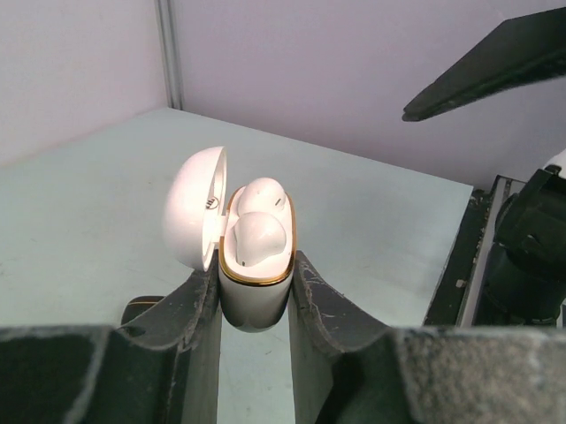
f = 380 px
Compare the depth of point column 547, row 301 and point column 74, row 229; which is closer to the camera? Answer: Point column 547, row 301 is nearer.
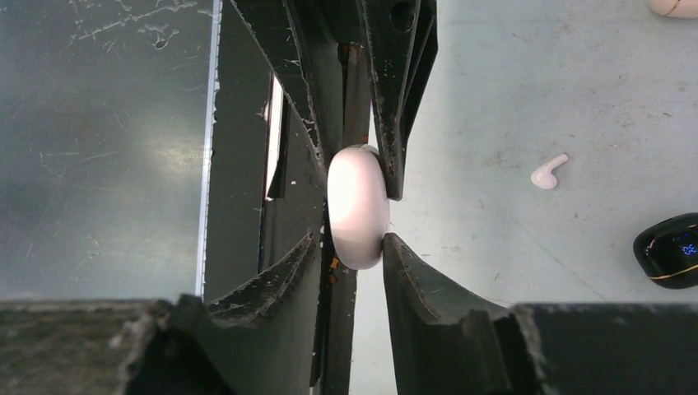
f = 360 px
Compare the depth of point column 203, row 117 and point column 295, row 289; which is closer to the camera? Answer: Point column 295, row 289 is nearer.
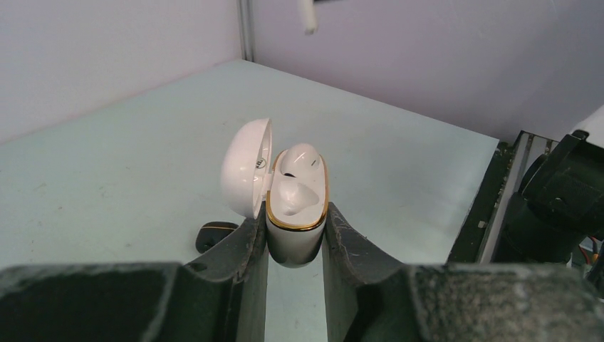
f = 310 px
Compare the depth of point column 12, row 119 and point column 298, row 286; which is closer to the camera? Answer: Point column 298, row 286 is nearer.
